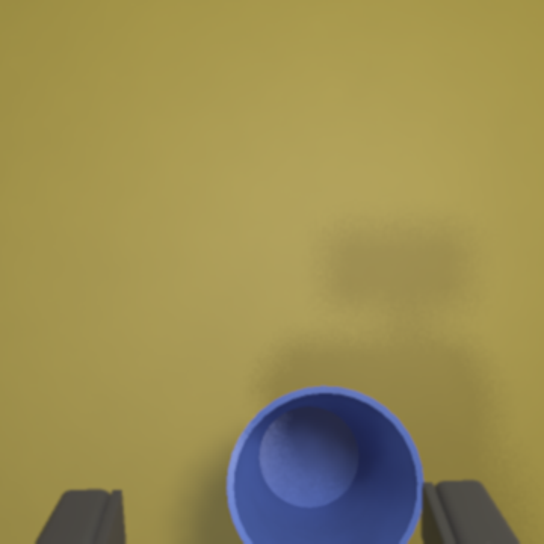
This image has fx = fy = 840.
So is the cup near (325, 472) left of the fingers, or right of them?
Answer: Right
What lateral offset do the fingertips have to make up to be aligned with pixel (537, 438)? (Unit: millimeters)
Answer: Right: 162mm
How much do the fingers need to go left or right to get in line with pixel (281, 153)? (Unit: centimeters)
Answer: Right: 1.1cm
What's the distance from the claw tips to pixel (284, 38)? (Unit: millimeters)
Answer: 429mm
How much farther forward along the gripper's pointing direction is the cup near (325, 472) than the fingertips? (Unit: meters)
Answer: 0.328m
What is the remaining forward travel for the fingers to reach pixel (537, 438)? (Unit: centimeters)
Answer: 34.0cm
